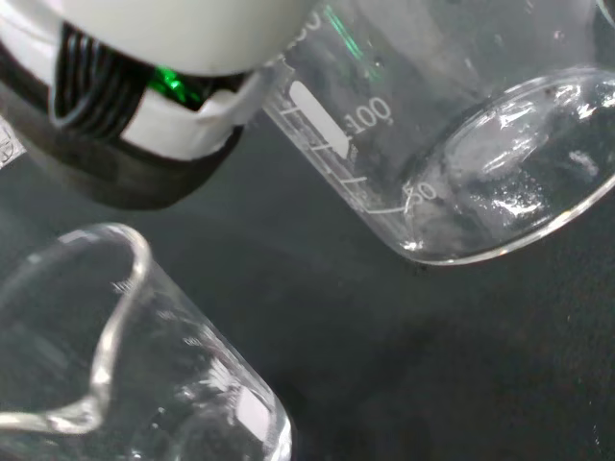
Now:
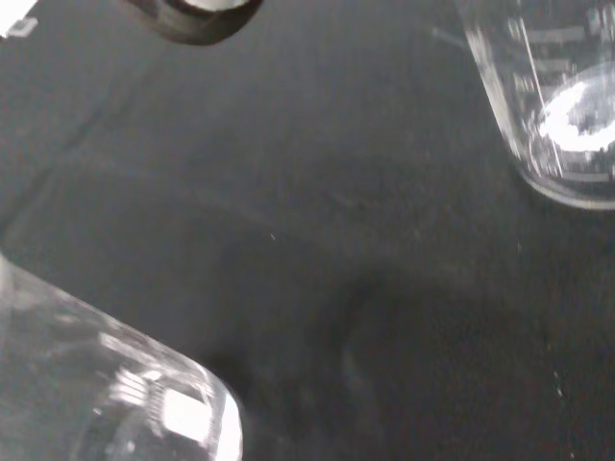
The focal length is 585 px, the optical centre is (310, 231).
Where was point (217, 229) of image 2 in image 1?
[287, 269]
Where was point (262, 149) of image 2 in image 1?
[336, 207]
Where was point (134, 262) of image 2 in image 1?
[205, 290]
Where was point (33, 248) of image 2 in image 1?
[111, 268]
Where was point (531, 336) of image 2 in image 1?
[575, 392]
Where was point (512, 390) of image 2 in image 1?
[554, 436]
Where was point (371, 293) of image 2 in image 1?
[427, 339]
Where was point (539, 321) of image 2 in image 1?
[583, 379]
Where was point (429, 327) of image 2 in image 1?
[479, 375]
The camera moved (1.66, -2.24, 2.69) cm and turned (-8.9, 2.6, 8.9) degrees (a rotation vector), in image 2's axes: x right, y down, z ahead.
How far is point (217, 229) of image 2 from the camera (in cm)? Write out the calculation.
Match in image 1: (287, 269)
Lens distortion: small
Corrected for the turn = (287, 269) rotated by (8.9, -2.6, -8.9) degrees = (259, 183)
Disparity in y = 183 - 229 = -46 px
Pixels from centre = 183 - 231 = -48 px
Depth = (focal length * move down - pixels from centre * move ahead) / disparity = (585 * (-2.24) - (-48) * 2.69) / (-46) = (-1310.4 - (-129.12)) / (-46) = -1181.28 / (-46) = 25.7 cm
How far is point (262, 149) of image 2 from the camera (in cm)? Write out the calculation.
Match in image 1: (336, 207)
Lens distortion: small
Corrected for the turn = (336, 207) rotated by (8.9, -2.6, -8.9) degrees = (298, 113)
Disparity in x = 298 - 262 = 36 px
Pixels from centre = 298 - 310 = -12 px
Depth = (focal length * move right - pixels from centre * move ahead) / disparity = (585 * 1.66 - (-12) * 2.69) / 36 = (971.1 - (-32.28)) / 36 = 1003.38 / 36 = 27.9 cm
